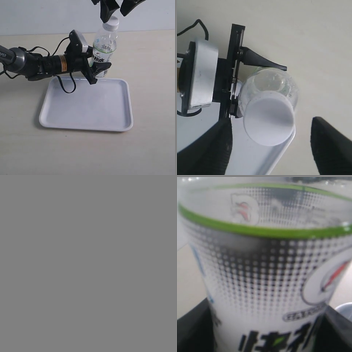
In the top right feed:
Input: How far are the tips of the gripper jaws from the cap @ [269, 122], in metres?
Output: 0.013 m
